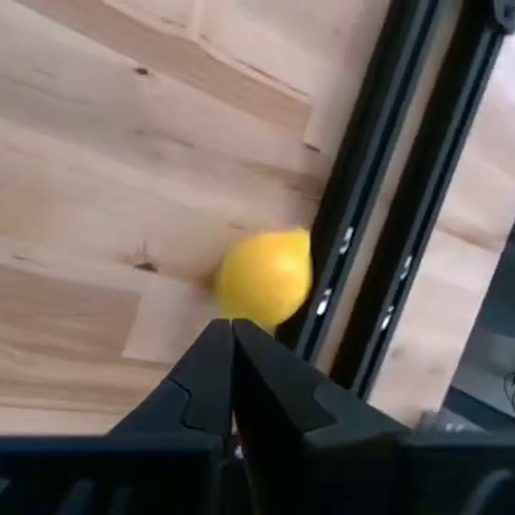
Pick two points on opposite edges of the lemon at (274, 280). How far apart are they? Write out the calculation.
Physical size ≈ 5.1 cm
Opposite edges: (213, 280), (311, 280)
Size in the image = 311 − 213 = 98 px
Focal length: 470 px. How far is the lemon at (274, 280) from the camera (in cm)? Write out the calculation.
Distance = focal length × physical size ÷ size in the image = 470 × 5.1 ÷ 98 = 24.5 cm
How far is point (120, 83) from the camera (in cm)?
20.3
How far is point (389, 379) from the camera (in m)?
0.333
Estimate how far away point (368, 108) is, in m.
0.254
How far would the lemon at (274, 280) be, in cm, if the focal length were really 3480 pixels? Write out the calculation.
Distance = focal length × physical size ÷ size in the image = 3480 × 5.1 ÷ 98 = 181.1 cm
